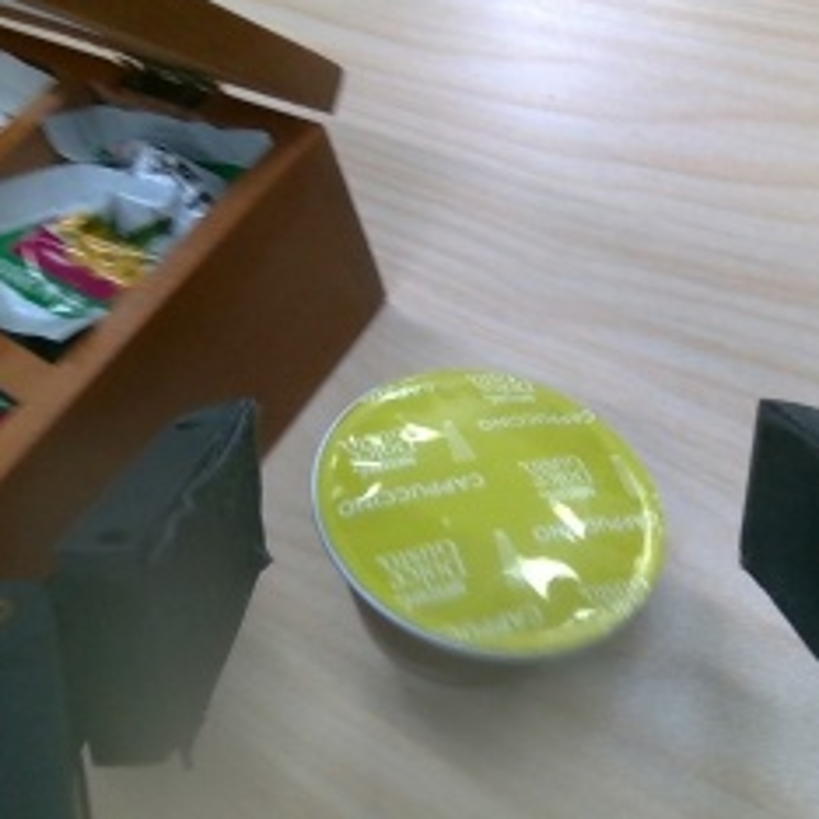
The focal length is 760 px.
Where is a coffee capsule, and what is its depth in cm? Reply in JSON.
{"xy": [491, 509], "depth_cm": 9.8}
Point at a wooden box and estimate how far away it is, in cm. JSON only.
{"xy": [274, 278], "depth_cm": 14.4}
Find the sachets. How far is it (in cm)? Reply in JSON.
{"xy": [54, 229], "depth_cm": 14.3}
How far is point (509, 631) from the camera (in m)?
0.107
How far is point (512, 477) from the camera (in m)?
0.100
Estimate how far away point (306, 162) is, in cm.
13.9
